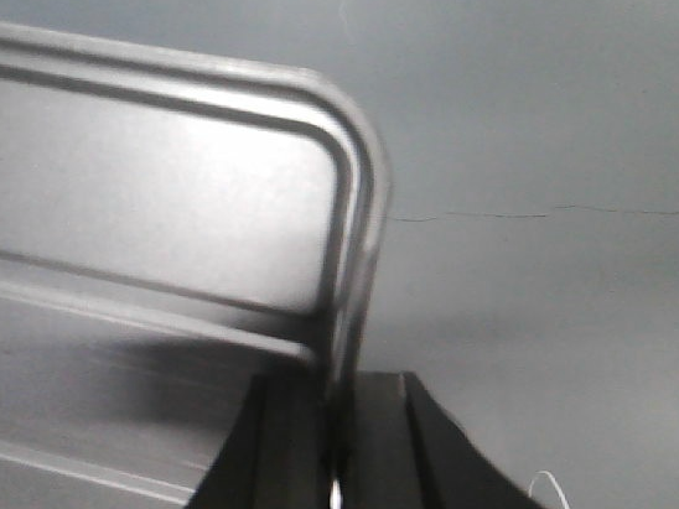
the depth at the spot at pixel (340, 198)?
about 118mm
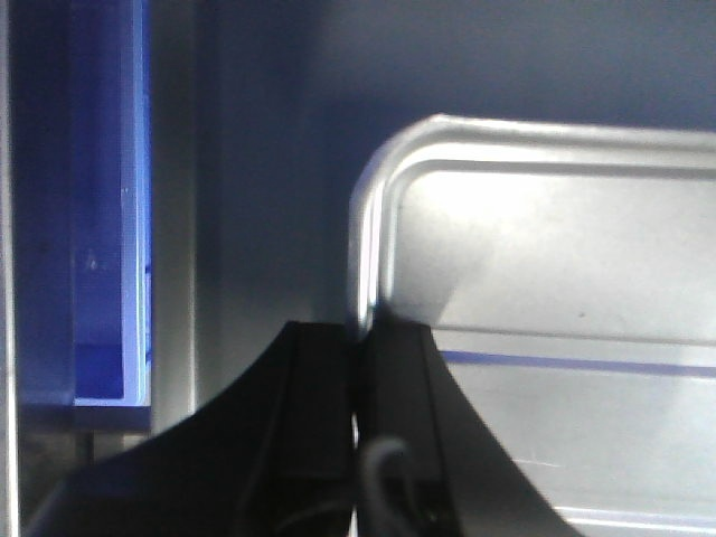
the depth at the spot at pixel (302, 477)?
about 73mm
